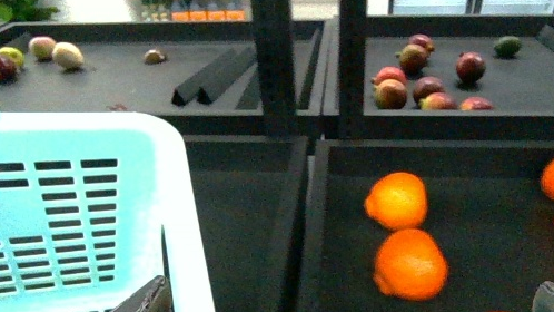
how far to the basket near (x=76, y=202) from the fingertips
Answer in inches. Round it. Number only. 12
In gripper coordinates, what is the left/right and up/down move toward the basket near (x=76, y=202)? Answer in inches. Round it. left: 7, down: 4
